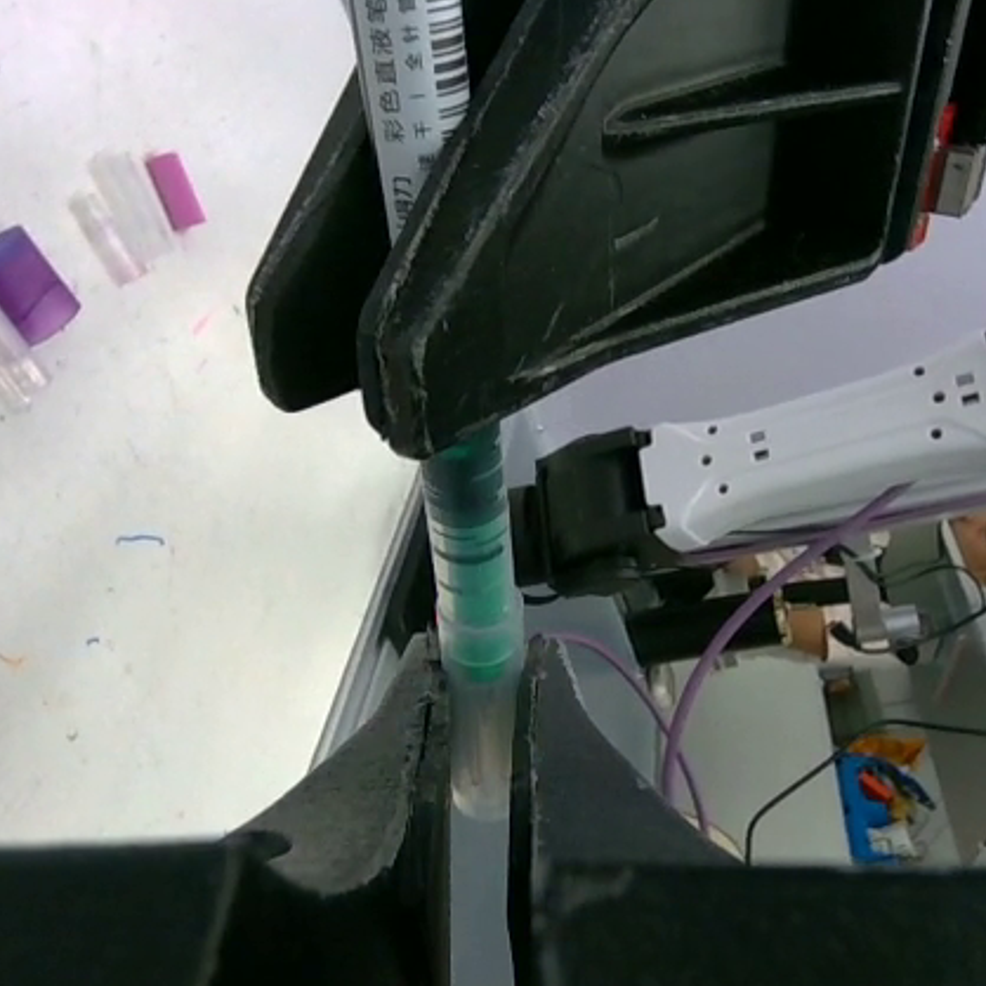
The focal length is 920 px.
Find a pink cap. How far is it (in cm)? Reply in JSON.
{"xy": [166, 171], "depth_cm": 38.3}
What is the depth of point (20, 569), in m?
0.28
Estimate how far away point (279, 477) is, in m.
0.43
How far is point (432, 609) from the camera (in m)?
0.53
